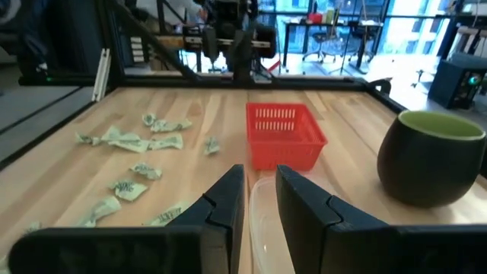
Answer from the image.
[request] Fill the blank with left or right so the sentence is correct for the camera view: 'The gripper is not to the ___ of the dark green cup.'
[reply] right
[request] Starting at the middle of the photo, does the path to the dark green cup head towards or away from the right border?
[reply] towards
